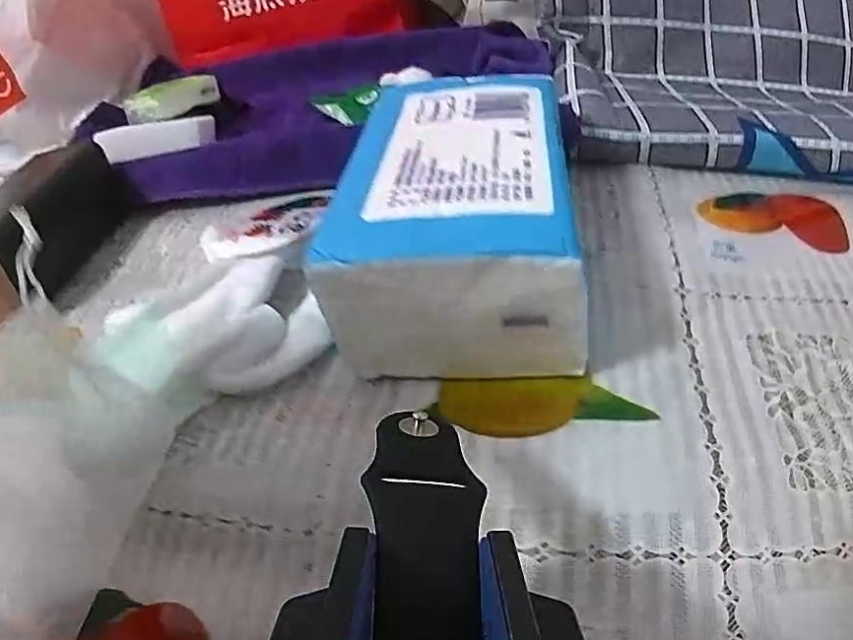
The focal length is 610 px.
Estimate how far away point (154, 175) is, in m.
0.34
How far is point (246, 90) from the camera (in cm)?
47.3
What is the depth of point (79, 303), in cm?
30.7
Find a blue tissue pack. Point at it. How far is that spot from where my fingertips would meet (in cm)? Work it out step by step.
Where the fingertips would meet: at (432, 561), depth ~ 12.9 cm
Blue tissue pack: at (445, 249), depth ~ 18.2 cm
Ahead = object depth - fingertip depth = 18.2 - 12.9 = 5.3 cm
Right of the fingertips ~ 0.4 cm
Down from the fingertips ~ -8.0 cm
Distance = sqrt(ahead**2 + right**2 + down**2) = sqrt(5.3**2 + 0.4**2 + (-8.0)**2) = 9.6 cm
